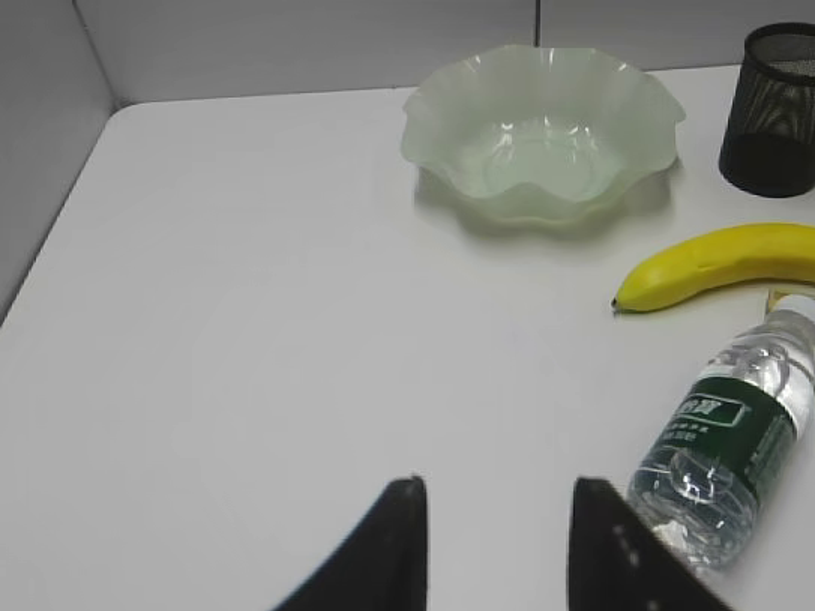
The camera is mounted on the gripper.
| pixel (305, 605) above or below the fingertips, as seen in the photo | below |
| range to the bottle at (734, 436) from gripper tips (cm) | 27 |
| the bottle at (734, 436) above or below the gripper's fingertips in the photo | above |
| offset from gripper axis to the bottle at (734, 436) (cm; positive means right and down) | (12, 10) |
